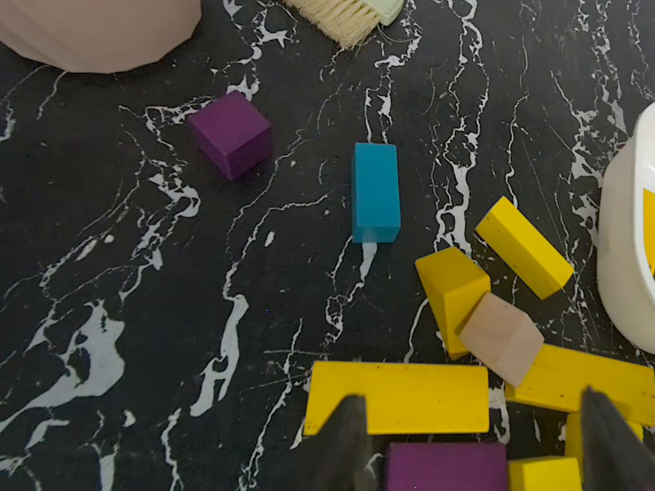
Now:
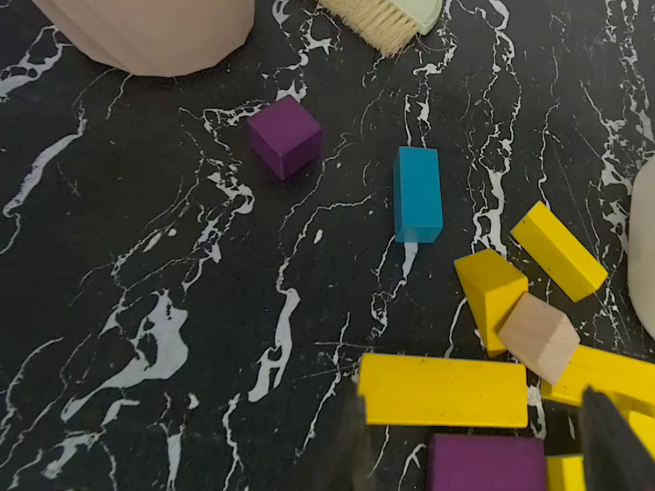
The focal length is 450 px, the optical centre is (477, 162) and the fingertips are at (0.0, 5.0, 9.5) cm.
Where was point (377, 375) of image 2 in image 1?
[330, 383]
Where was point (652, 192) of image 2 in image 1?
[620, 185]
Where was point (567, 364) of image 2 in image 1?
[531, 364]
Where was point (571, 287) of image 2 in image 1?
[537, 284]
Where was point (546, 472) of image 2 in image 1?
[508, 478]
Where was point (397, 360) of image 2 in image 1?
[352, 366]
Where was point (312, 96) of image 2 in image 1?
[265, 91]
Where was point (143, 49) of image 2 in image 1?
[72, 44]
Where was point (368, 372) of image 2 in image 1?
[321, 380]
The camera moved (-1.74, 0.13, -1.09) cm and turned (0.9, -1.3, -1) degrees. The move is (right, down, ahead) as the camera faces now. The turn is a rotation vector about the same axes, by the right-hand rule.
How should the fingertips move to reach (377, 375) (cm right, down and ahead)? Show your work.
Match in image 1: (330, 383)
Lens distortion: small
With the camera's turn undone = (330, 383) rotated by (-0.9, 1.3, 1) degrees = (336, 388)
Disparity in x = 336 - 377 = -41 px
Pixels from centre = 336 - 477 = -141 px
Depth = (focal length * move right - pixels from centre * move ahead) / disparity = (450 * (-1.74) - (-141) * (-1.09)) / (-41) = (-783 - 153.69) / (-41) = -936.69 / (-41) = 22.8 cm
Right of the camera ≈ -5.1 cm
Down from the camera ≈ 10.1 cm
Offset = (right, down, depth) - fingertips = (-5.1, 10.1, 22.8) - (0.0, 5.0, 9.5) = (-5.1, 5.1, 13.3) cm
If I closed now, would that point be between the fingertips? no
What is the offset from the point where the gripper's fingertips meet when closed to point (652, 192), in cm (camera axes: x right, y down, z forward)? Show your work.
Match in image 1: (620, 185)
Lens distortion: small
With the camera's turn undone = (620, 185) rotated by (-0.9, 1.3, 1) degrees = (631, 195)
Disparity in x = 631 - 652 = -21 px
Pixels from centre = 631 - 477 = 154 px
Depth = (focal length * move right - pixels from centre * move ahead) / disparity = (450 * (-1.74) - 154 * (-1.09)) / (-21) = (-783 - (-167.86)) / (-21) = -615.14 / (-21) = 29.3 cm
Right of the camera ≈ 11.4 cm
Down from the camera ≈ 1.8 cm
Offset = (right, down, depth) - fingertips = (11.4, 1.8, 29.3) - (0.0, 5.0, 9.5) = (11.4, -3.2, 19.8) cm
If I closed now, would that point be between the fingertips? no
